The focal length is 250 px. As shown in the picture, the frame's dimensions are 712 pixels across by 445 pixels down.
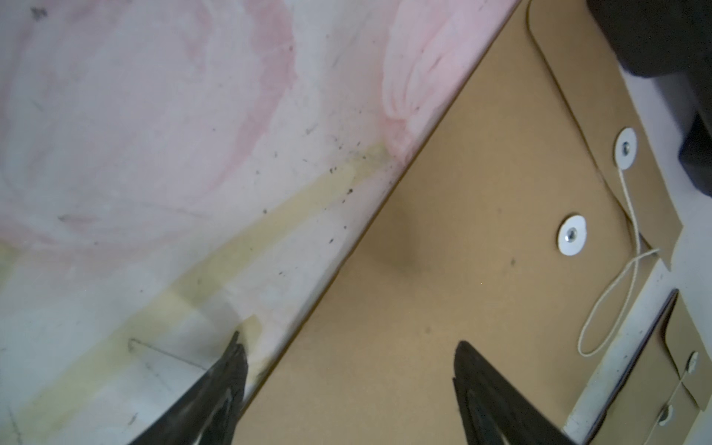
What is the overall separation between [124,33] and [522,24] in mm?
154

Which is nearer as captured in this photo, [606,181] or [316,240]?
[316,240]

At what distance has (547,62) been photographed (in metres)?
0.123

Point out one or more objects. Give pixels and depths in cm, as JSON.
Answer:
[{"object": "file bag", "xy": [442, 289], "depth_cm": 12.8}]

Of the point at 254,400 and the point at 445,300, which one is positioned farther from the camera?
the point at 445,300

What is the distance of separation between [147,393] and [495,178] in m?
0.170

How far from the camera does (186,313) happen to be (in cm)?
9.0

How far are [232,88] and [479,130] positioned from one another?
106 millimetres

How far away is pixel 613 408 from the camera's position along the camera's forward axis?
8.62 inches

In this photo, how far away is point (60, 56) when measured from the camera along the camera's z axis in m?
0.068

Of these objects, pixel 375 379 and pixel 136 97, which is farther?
pixel 375 379

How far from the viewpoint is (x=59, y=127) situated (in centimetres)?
7.0

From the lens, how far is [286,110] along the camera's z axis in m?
0.089

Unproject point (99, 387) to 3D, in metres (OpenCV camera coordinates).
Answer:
(-0.086, 0.055, 0.086)

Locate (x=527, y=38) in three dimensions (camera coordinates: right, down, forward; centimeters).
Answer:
(8.3, -7.9, 11.8)

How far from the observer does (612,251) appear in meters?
0.174

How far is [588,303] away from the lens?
176 mm

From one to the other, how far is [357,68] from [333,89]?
1.2cm
